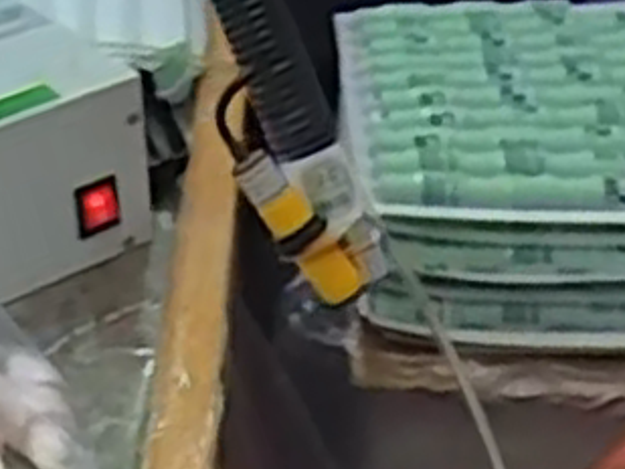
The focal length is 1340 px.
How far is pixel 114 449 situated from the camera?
0.599 m

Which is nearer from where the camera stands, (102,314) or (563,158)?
(102,314)

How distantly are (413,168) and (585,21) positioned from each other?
0.936 ft

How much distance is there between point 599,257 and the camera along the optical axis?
0.935m

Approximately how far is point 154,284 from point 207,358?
10.0cm

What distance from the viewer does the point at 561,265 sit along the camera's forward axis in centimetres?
93.6

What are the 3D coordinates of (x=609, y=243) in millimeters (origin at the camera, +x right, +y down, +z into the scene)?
(193, 5, 928)

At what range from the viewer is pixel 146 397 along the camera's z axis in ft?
2.021

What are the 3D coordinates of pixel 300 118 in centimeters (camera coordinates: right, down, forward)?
(-0.5, -4.7, 54.4)

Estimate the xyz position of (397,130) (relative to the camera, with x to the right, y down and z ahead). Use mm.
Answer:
(59, -75, 975)

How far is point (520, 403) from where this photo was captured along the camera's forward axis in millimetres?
948

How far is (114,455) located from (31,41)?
0.861 ft

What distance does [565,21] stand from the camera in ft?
3.633

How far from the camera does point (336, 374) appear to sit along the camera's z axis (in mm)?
984

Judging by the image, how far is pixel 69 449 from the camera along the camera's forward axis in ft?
1.847

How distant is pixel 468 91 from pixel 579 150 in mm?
114

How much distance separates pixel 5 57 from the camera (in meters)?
0.727

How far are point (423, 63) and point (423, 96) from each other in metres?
0.057

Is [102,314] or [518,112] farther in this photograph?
[518,112]

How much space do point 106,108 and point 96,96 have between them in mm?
11
